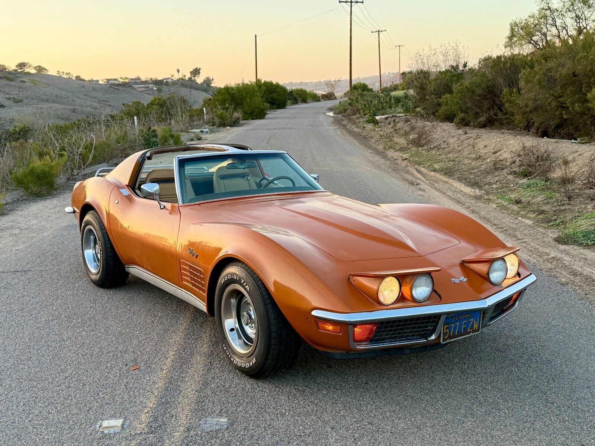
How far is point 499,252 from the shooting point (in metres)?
3.48

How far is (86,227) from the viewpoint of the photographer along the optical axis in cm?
536

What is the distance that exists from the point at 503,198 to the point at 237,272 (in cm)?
681

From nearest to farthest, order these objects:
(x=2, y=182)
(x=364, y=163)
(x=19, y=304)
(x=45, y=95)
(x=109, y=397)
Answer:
(x=109, y=397) < (x=19, y=304) < (x=2, y=182) < (x=364, y=163) < (x=45, y=95)

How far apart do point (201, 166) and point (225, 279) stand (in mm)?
1413

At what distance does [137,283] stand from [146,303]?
25.6 inches

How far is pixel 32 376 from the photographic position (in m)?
3.39

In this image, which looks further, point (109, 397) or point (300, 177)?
point (300, 177)

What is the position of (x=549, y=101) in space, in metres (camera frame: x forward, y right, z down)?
(12.92, 5.98, -2.88)

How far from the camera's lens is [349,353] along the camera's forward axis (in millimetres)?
2975

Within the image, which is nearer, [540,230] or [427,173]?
[540,230]

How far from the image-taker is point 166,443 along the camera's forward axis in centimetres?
266

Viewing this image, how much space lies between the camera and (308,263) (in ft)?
10.0

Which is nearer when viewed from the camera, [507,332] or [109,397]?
[109,397]

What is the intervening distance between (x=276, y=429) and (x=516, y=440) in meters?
1.17

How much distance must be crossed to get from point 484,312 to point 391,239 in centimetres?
72

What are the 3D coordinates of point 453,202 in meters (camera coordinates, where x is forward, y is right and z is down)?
(9.02, 2.59, -0.34)

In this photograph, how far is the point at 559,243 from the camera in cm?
620

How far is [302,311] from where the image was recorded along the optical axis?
294 centimetres

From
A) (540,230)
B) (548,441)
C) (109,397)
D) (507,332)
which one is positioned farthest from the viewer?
(540,230)

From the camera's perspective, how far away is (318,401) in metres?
3.05

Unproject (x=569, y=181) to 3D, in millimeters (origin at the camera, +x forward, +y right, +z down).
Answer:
(8773, 4375, -668)

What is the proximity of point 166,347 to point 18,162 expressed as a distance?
10369 mm
